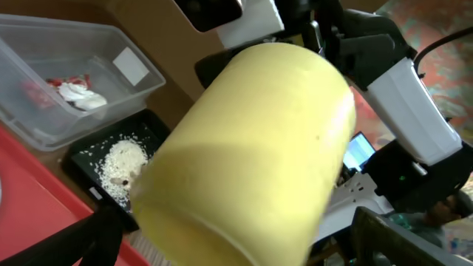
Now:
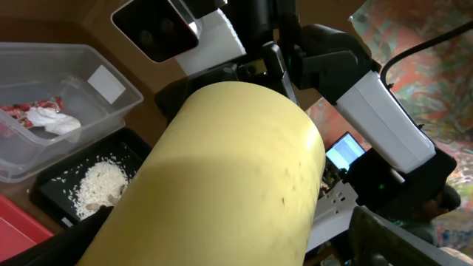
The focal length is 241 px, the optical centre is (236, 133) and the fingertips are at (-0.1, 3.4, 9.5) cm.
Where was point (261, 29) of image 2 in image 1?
[301, 9]
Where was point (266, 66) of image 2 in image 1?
[303, 41]
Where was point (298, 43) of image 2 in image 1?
[337, 24]
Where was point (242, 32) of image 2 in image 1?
[282, 10]
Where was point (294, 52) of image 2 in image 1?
[332, 33]
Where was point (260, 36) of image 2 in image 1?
[299, 17]
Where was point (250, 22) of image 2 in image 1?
[291, 1]
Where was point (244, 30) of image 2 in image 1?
[284, 9]
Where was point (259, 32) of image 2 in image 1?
[298, 11]
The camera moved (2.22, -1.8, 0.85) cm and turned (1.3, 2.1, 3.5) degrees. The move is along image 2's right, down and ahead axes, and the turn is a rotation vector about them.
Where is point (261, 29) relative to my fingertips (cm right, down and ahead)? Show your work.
Same point in image 1: (301, 9)
Lens distortion: small
Without the rotation = (301, 9) rotated by (-1.3, -2.1, -3.5) degrees = (284, 13)
Parallax in x = 284 − 261 = 23 px
Pixels from centre = 284 − 236 = 48 px
Depth = (focal length × move right − pixels from centre × move ahead) ÷ parallax = (241 × 2.22 − 48 × 0.85) ÷ 23 = (535.02 − 40.8) ÷ 23 = 494.22 ÷ 23 = 21.5 cm
Right of the camera = (x − centre x) × depth ÷ focal length = (261 − 236) × 21.5 ÷ 241 = 2.2 cm
Down from the camera = (y − centre y) × depth ÷ focal length = (29 − 133) × 21.5 ÷ 241 = -9.3 cm
Offset = (right, down, depth) − fingertips = (2.2, -9.3, 21.5) − (-0.1, 3.4, 9.5) = (2.3, -12.7, 12.0) cm
Between the fingers? no
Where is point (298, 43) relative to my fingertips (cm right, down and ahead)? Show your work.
Same point in image 1: (337, 24)
Lens distortion: small
Without the rotation = (337, 24) rotated by (-1.3, -2.1, -3.5) degrees = (319, 26)
Parallax in x = 319 − 298 = 21 px
Pixels from centre = 319 − 236 = 83 px
Depth = (focal length × move right − pixels from centre × move ahead) ÷ parallax = (241 × 2.22 − 83 × 0.85) ÷ 21 = (535.02 − 70.55) ÷ 21 = 464.47 ÷ 21 = 22.1 cm
Right of the camera = (x − centre x) × depth ÷ focal length = (298 − 236) × 22.1 ÷ 241 = 5.7 cm
Down from the camera = (y − centre y) × depth ÷ focal length = (43 − 133) × 22.1 ÷ 241 = -8.3 cm
Offset = (right, down, depth) − fingertips = (5.7, -8.3, 22.1) − (-0.1, 3.4, 9.5) = (5.8, -11.7, 12.6) cm
Between the fingers? no
